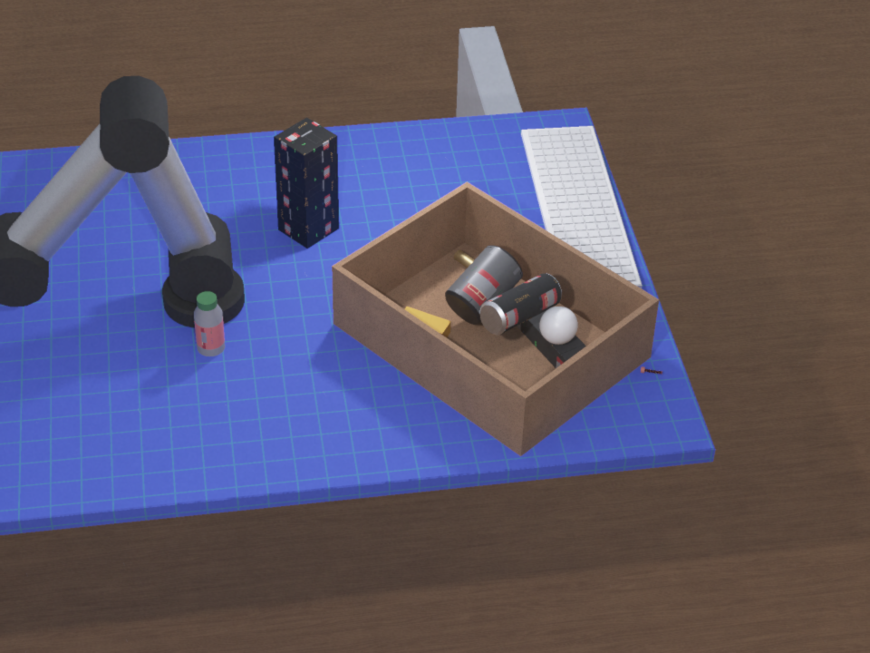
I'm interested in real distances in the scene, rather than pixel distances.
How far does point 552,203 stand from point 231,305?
1.947 ft

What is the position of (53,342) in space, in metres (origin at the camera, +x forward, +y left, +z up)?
(2.717, 0.591, -0.025)

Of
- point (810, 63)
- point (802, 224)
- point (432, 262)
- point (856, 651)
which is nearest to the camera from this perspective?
point (432, 262)

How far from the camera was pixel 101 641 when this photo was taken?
11.263 feet

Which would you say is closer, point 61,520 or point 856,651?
point 61,520

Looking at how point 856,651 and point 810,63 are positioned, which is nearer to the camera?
point 856,651

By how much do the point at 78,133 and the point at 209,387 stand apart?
7.123 ft

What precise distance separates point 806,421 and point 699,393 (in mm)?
245

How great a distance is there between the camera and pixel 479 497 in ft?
12.243

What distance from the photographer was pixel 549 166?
3.045 meters

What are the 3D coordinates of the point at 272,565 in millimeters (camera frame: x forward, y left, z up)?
(3583, 333, -488)

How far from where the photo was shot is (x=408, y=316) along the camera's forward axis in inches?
102.39

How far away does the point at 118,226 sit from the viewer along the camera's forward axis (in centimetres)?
292.7

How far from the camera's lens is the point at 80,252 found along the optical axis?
2875 millimetres

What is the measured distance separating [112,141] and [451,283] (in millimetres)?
625

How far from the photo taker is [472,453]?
2563mm

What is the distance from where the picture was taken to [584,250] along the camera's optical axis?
2.880 m
